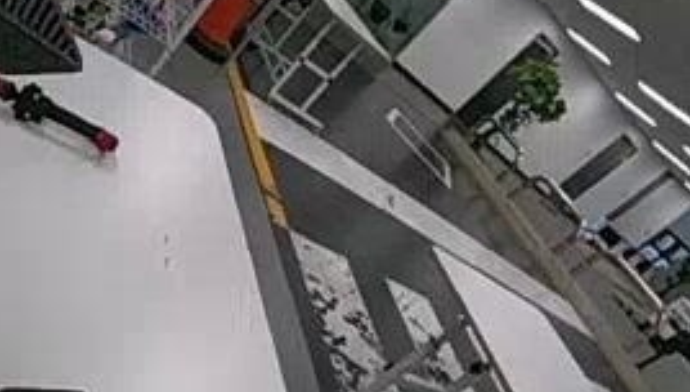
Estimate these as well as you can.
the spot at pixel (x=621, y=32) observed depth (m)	6.84
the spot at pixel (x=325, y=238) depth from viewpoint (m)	2.90
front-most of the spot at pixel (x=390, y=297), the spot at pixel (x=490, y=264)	spot at pixel (x=390, y=297)
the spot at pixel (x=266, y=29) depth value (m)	4.39
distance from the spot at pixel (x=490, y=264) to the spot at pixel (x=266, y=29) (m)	2.76
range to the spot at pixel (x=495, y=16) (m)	7.55
